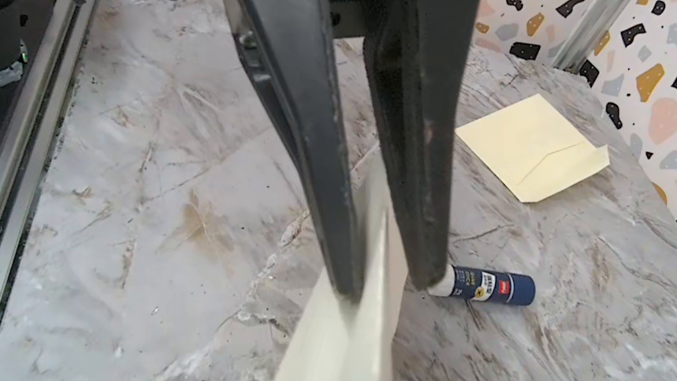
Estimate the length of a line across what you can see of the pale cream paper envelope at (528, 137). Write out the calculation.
Real size ≈ 12.7 cm
Edge pixels: (501, 109), (572, 184)
Apparent size = √((572 − 501)² + (184 − 109)²) = 103 px
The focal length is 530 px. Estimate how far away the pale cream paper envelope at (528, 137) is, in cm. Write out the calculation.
Depth = focal length × real size / apparent size = 530 × 12.7 / 103 = 65.3 cm
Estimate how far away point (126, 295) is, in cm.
33.9
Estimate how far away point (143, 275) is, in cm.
35.2
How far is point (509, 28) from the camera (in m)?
0.876
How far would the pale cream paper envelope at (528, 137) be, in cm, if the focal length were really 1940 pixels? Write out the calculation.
Depth = focal length × real size / apparent size = 1940 × 12.7 / 103 = 239.2 cm
